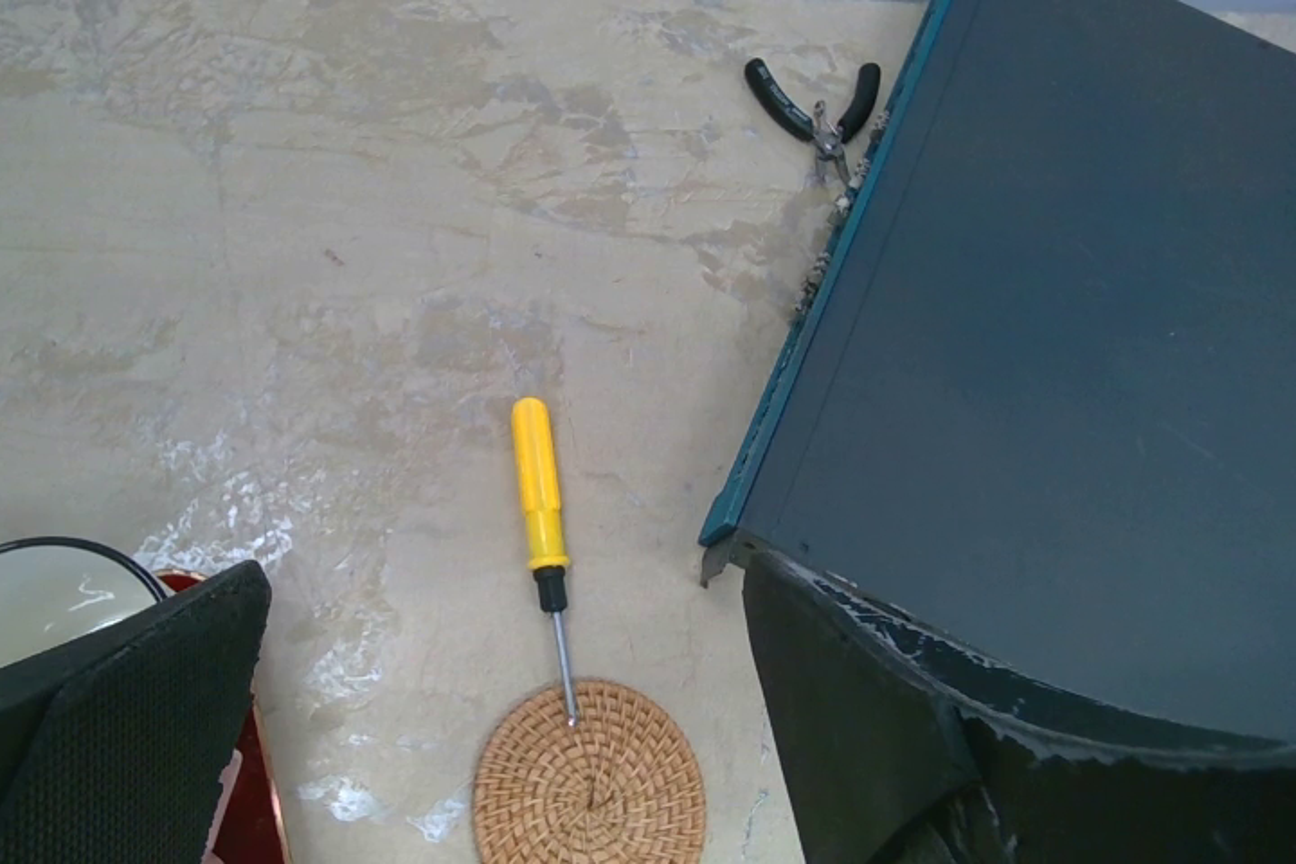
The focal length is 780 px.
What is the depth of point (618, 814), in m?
0.318
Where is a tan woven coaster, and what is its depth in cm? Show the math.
Location: (589, 791)
Opposite edges: (477, 772), (699, 772)
Apparent size = 699 - 477 = 222 px
True size: about 9.3 cm
Depth = focal length * true size / apparent size = 780 * 9.3 / 222 = 32.7 cm
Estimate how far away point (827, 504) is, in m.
0.332
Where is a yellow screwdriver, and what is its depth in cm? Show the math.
Location: (531, 418)
Opposite edges: (526, 398), (571, 724)
Apparent size = sqrt((571 - 526)^2 + (724 - 398)^2) = 329 px
True size: about 14.6 cm
Depth = focal length * true size / apparent size = 780 * 14.6 / 329 = 34.6 cm
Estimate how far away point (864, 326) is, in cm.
36.5
